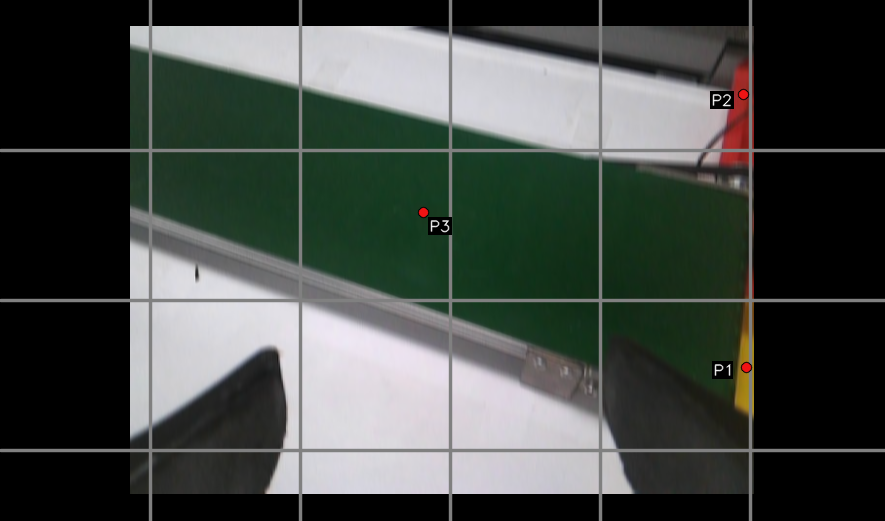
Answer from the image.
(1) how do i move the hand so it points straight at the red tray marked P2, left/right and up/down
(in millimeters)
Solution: right by 256, up by 49
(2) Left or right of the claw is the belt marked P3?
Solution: left
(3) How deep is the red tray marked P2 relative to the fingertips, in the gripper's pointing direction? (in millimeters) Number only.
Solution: 340
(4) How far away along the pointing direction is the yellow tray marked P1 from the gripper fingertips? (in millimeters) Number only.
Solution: 186
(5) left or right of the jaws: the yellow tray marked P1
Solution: right
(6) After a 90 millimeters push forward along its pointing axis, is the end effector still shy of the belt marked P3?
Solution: Yes.
